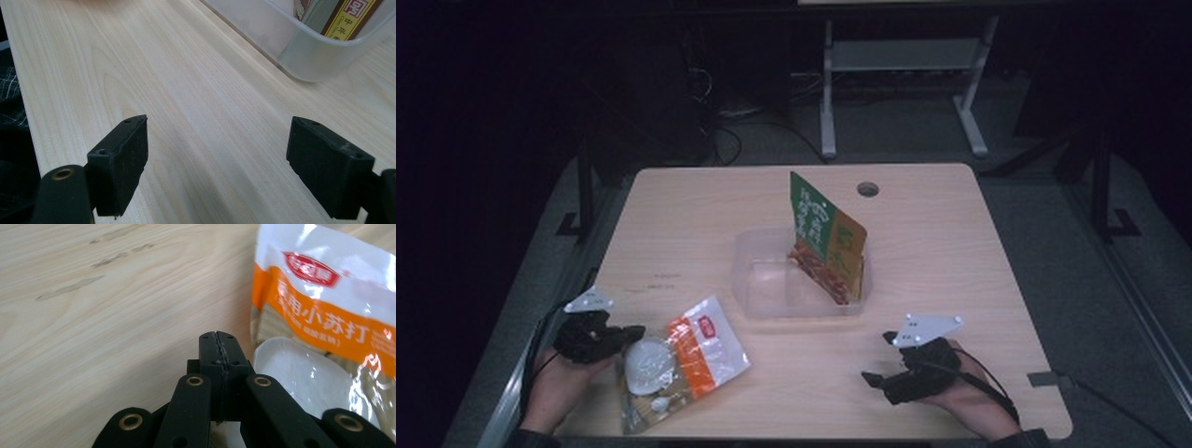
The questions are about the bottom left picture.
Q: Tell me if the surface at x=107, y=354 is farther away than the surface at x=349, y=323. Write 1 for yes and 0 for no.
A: 0
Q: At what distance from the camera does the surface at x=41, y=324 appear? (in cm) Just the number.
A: 13.8
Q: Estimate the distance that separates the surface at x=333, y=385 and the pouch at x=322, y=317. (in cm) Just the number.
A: 5.6
